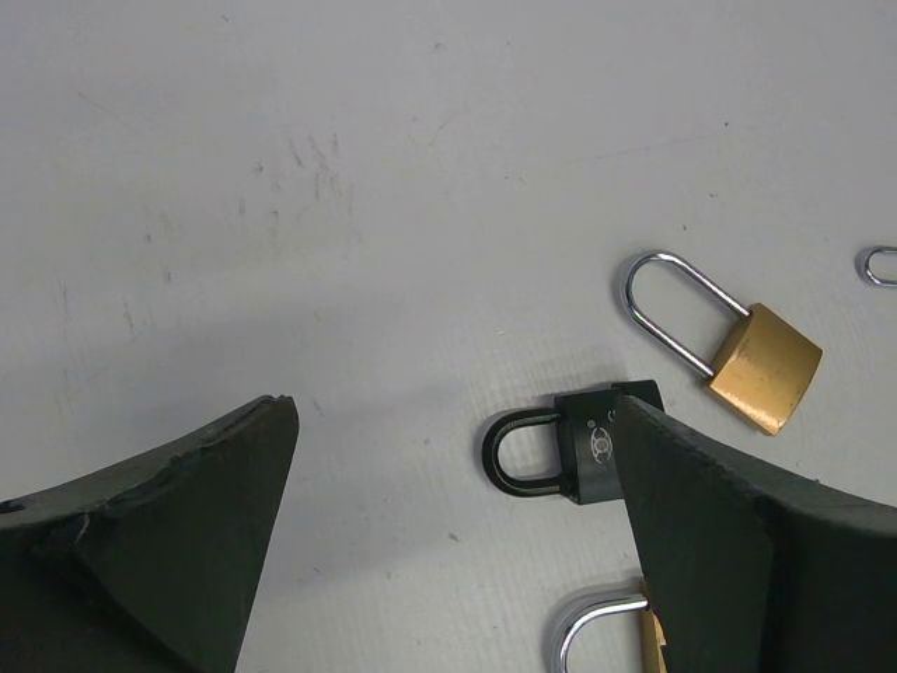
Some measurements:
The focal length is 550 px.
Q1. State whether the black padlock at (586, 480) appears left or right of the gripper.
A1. right

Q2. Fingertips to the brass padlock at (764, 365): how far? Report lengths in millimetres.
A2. 214

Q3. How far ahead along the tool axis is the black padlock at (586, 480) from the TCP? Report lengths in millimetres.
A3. 33

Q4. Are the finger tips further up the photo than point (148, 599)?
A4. yes

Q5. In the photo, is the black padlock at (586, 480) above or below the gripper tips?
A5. below

